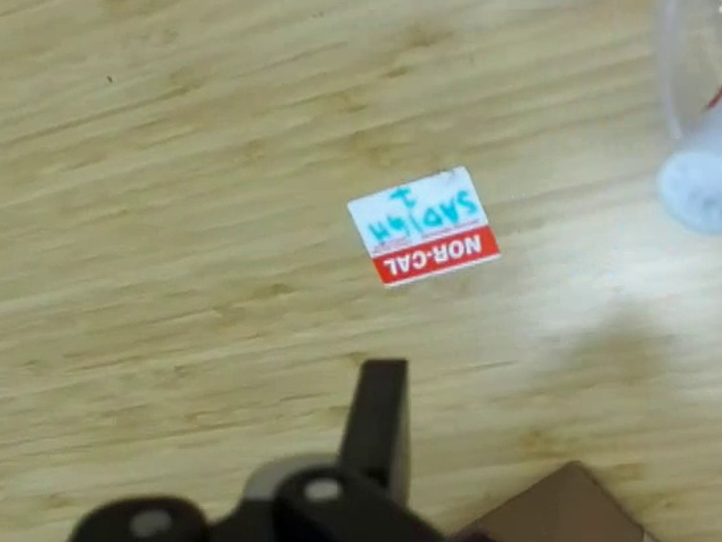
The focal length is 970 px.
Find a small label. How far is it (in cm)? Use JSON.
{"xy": [425, 226], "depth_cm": 37.1}
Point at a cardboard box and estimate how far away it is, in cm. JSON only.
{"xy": [567, 533], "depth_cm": 37.2}
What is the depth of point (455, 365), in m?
0.398
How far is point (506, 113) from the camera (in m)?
0.343
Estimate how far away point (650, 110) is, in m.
0.332
